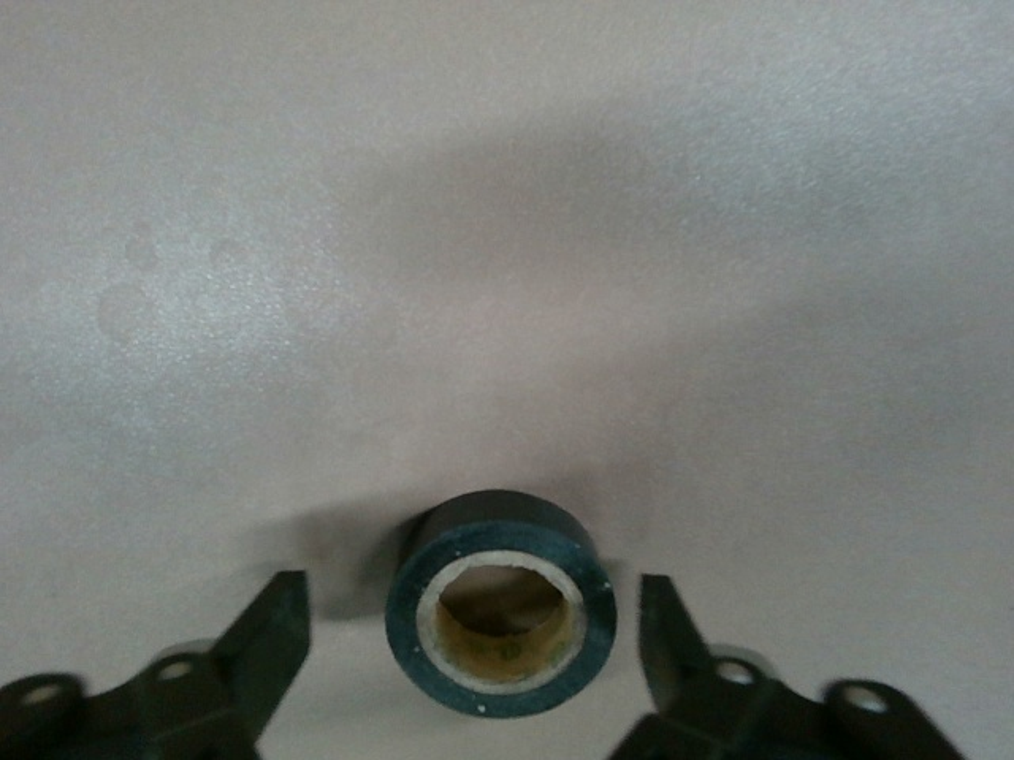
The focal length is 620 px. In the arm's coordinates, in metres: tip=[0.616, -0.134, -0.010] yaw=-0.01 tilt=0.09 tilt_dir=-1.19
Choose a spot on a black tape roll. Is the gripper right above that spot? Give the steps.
Black tape roll: pixel (495, 673)
Spot straight below the gripper: (473, 618)
Gap right in the picture ≈ 0.006 m
Gap up in the picture ≈ -0.006 m
Picture right, in the arm's axes = (cos(yaw), sin(yaw)) = (cos(-0.01), sin(-0.01)) = (1.000, -0.010)
Picture up, in the arm's axes = (-sin(yaw), cos(yaw)) = (0.010, 1.000)
Move = gap right · picture right + gap up · picture up = 0.006 · (1.000, -0.010) + (-0.006) · (0.010, 1.000) = (0.006, -0.006) m
Target = tip + move = (0.616, -0.134) + (0.006, -0.006) = (0.622, -0.140) m
Distance to move = √(0.006² + (-0.006)²) = 0.008 m
Lined up (within 0.02 m)? 0.008 < 0.02, so yes
